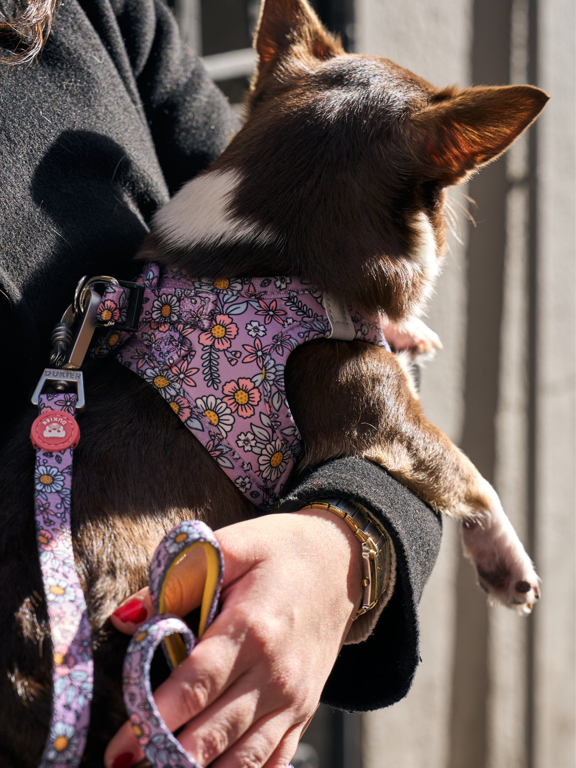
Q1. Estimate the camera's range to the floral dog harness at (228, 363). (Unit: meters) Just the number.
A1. 0.467

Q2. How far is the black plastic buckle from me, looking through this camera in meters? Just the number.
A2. 0.479

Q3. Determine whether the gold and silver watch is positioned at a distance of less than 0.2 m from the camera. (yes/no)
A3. no

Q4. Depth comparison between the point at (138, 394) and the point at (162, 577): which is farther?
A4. point at (138, 394)

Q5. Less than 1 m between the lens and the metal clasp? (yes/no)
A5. yes

